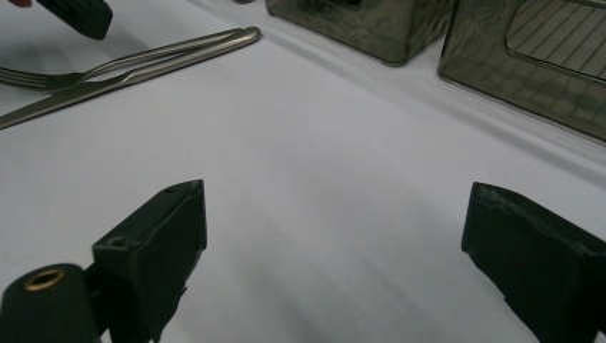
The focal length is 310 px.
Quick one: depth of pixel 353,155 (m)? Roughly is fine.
It's 0.17 m away.
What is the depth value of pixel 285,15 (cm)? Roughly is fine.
Its depth is about 27 cm.
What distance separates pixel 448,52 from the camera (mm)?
193 mm from the camera.
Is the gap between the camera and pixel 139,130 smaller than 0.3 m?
Yes.
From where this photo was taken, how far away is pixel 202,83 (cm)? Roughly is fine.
That's 22 cm.
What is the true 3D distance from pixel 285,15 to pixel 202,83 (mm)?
The distance is about 104 mm.
